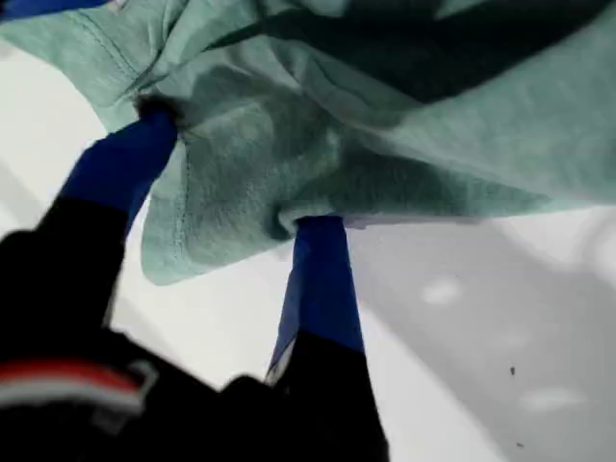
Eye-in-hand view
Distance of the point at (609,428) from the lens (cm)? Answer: 14.9 cm
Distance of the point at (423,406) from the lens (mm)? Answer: 178 mm
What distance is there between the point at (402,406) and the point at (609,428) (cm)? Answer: 6.7 cm
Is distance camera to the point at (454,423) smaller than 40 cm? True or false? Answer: True
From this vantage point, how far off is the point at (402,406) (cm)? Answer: 18.3 cm
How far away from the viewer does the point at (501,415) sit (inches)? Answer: 6.5 in
